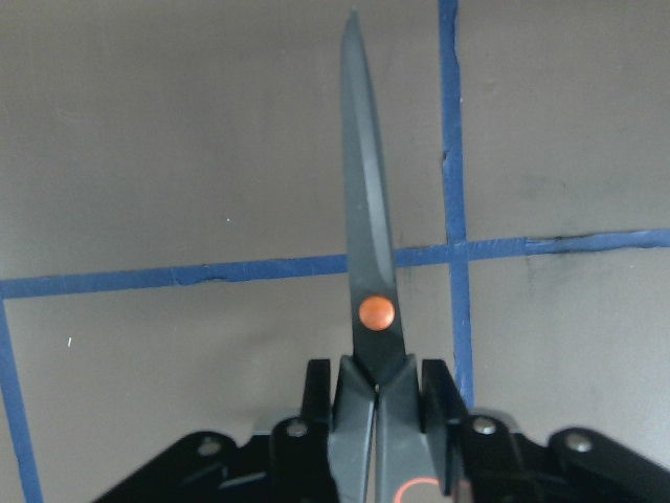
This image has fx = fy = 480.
> Is the gap between the camera and the spot at pixel (628, 170) smaller than 490 millimeters? (yes/no)
yes
> How far are the scissors at (366, 232) and the spot at pixel (611, 428) from each other?
approximately 217 millimeters
> Tell me the distance from the viewpoint to the spot at pixel (611, 428).
approximately 268 millimeters
> If I'm looking through this camera, how far away is the scissors at (366, 232)?
approximately 143 millimeters
> The spot at pixel (369, 289) vs the spot at pixel (254, 262): is the first one farther from the camera? (yes/no)
no
